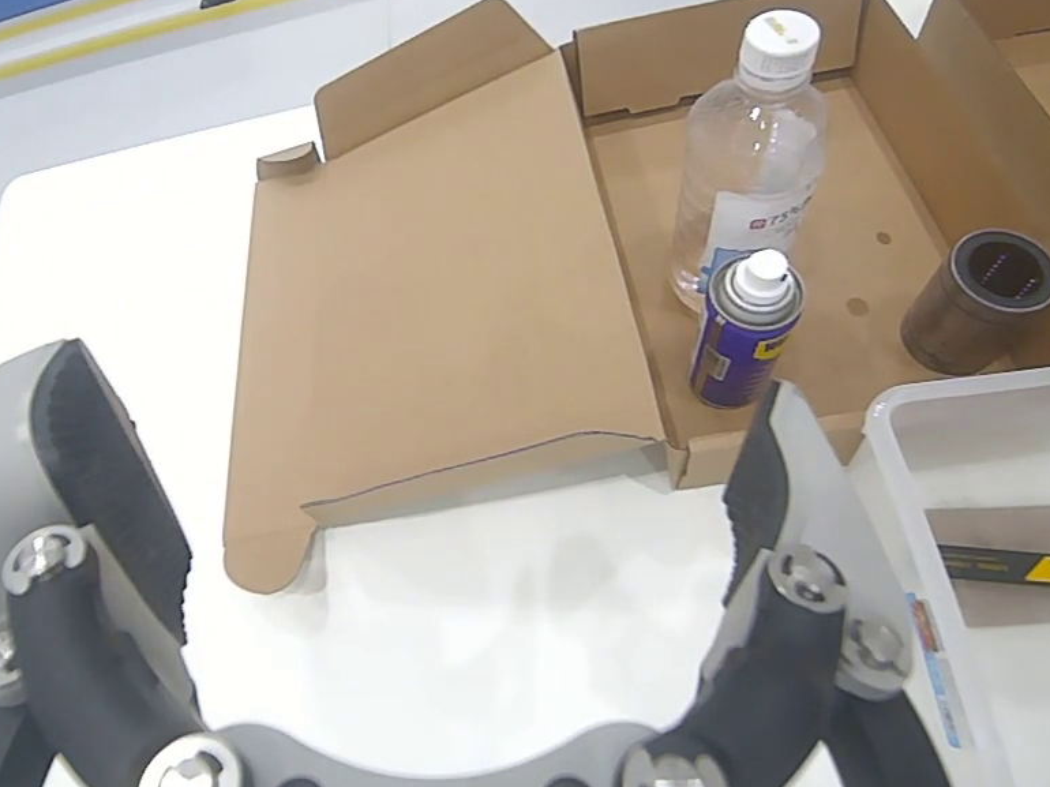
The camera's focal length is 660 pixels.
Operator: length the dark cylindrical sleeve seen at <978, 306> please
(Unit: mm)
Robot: 83 mm.
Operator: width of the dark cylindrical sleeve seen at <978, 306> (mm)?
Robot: 54 mm.
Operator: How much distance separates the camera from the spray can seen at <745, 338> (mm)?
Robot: 316 mm.
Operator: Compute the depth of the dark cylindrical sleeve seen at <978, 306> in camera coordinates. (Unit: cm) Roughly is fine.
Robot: 31 cm.
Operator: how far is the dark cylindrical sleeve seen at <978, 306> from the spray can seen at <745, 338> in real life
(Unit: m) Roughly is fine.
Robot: 0.12 m.
